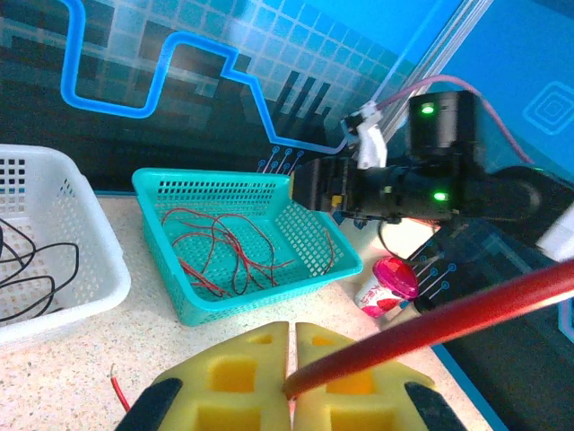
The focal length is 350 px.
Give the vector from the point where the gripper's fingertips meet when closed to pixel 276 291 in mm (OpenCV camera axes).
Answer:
(-15, 70, 384)

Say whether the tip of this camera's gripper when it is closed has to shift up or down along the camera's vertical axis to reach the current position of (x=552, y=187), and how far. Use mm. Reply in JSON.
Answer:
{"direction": "up", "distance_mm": 57}

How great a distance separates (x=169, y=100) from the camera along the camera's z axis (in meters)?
0.56

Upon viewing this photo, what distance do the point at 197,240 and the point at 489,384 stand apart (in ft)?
2.12

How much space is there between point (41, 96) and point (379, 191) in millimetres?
463

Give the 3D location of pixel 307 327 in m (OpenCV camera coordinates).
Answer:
(0.005, 0.028, 0.086)

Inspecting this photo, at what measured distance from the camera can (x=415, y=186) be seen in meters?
0.35

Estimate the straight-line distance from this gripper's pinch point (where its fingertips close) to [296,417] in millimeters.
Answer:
39

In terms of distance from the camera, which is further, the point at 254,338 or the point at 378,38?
the point at 378,38

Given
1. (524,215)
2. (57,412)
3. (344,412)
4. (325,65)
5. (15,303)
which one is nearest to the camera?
(344,412)

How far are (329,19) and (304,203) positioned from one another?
377 mm

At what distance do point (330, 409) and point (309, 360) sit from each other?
0.50 inches

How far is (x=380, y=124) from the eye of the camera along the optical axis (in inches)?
33.56

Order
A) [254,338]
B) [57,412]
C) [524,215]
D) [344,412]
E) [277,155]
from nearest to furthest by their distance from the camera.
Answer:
[344,412] → [254,338] → [524,215] → [57,412] → [277,155]

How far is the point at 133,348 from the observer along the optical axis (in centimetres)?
43.3

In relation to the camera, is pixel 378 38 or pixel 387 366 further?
pixel 378 38

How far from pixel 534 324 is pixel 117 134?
0.81m

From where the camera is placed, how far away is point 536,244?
0.29 meters

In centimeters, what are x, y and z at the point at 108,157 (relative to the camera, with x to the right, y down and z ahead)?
(-30.0, -9.6, 58.2)

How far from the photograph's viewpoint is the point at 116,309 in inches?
18.10

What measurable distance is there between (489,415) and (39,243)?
0.84 m

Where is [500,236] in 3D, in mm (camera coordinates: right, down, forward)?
(420, 43, 683)

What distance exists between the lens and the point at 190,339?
1.577 feet

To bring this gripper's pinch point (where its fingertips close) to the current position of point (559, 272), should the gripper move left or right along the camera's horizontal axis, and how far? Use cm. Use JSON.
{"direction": "right", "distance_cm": 3.1}

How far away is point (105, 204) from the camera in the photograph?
0.58 meters

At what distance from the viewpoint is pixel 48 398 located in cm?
35.7

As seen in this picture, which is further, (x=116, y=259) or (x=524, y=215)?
(x=116, y=259)
